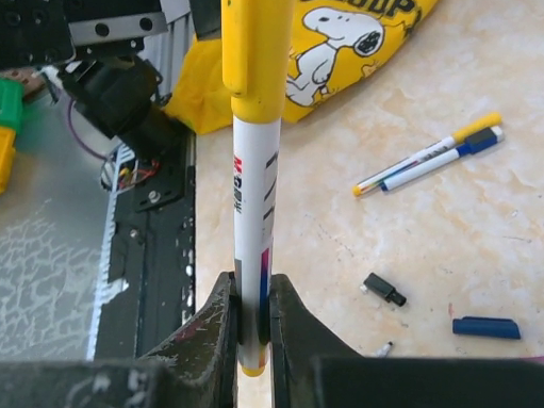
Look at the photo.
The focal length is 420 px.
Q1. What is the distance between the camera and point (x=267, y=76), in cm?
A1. approximately 7.9 cm

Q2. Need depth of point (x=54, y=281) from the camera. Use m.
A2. approximately 0.506 m

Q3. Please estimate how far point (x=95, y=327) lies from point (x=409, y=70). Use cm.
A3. approximately 43.2 cm

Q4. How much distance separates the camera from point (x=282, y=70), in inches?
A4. approximately 3.1 in

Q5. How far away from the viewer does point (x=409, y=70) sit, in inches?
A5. approximately 17.7 in

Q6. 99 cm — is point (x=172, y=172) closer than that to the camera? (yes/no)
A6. yes

